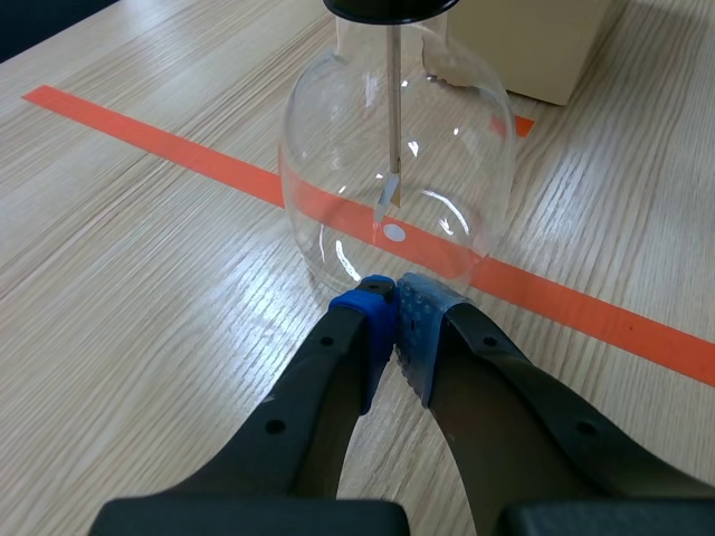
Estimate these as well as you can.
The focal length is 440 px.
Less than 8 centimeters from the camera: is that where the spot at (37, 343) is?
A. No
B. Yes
A. No
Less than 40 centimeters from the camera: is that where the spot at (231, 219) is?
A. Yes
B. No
A. Yes
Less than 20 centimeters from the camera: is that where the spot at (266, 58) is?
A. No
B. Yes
A. No
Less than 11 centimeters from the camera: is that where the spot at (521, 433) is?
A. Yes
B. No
A. Yes
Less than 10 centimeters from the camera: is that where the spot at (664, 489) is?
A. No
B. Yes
B. Yes
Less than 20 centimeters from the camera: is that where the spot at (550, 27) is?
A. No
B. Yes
A. No
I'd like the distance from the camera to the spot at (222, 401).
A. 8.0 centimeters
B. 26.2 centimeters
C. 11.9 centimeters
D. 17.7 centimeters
D. 17.7 centimeters
